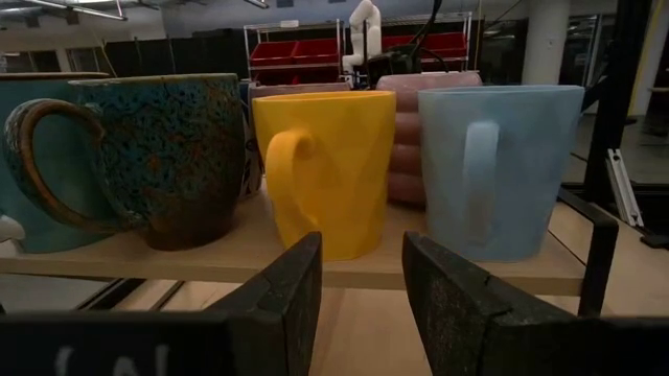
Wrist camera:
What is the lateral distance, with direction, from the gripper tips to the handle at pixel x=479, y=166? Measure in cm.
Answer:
5.6 to the right
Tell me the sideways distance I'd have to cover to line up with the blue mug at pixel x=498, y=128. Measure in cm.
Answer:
6.7 to the right
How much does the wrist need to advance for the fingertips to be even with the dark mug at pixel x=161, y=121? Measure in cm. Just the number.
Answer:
9.8
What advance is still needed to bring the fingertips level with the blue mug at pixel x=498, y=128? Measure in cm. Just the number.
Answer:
6.6
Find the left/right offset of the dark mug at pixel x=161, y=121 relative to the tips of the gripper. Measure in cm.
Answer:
11.1 to the left
